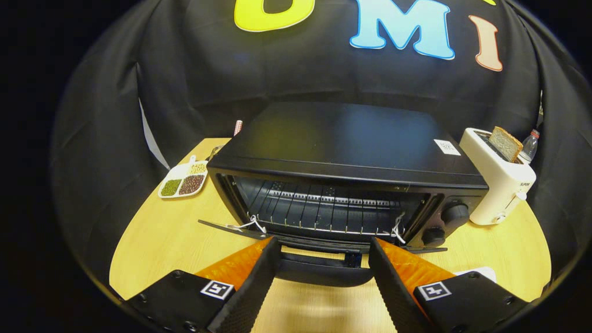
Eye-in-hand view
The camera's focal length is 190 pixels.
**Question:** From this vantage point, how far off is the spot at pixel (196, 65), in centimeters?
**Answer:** 48.1

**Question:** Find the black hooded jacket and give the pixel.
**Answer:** no black hooded jacket in view

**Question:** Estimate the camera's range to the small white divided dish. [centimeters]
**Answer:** 39.3

